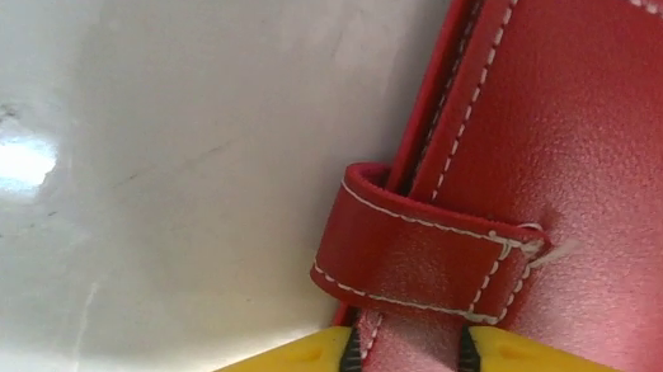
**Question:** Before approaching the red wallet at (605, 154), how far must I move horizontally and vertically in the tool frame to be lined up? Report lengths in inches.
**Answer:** 1.2 inches to the right / 1.5 inches up

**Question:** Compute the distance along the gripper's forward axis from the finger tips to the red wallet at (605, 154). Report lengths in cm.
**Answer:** 0.5 centimeters

